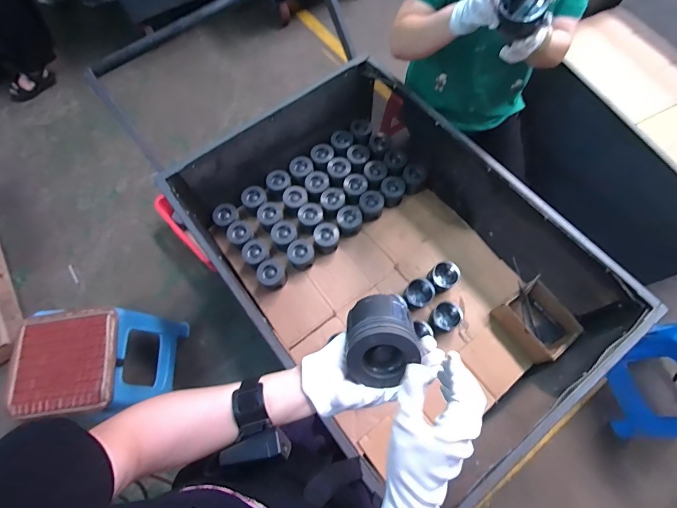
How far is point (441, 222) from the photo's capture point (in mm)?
1279

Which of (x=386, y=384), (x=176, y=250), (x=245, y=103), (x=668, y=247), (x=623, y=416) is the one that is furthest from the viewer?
(x=245, y=103)

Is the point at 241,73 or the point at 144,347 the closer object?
the point at 144,347

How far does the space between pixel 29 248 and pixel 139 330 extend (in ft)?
2.900

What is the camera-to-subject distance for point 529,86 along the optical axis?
4.383 ft

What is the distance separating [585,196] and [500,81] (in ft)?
1.895

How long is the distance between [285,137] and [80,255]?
1.130 metres

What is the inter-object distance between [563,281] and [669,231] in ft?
1.209

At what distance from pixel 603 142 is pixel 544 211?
51.7 cm

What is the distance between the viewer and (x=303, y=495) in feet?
1.380

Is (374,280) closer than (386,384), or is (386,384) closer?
(386,384)

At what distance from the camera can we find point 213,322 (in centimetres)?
153.2

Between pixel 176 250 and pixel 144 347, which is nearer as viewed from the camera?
pixel 144 347

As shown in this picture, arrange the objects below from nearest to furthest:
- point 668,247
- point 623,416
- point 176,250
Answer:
1. point 668,247
2. point 623,416
3. point 176,250

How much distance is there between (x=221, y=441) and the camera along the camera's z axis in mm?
396

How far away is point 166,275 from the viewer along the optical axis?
157.0cm

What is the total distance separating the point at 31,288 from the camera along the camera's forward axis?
149.7 centimetres

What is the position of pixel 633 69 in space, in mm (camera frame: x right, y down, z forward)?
(1159, -725, 1398)

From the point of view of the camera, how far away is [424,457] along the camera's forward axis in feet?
1.099

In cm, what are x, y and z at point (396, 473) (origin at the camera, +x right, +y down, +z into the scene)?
(5.6, 21.2, 34.3)

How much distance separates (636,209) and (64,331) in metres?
1.795

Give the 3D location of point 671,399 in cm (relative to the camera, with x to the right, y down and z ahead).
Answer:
(122.9, 53.7, 131.3)

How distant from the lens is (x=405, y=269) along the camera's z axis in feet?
3.863
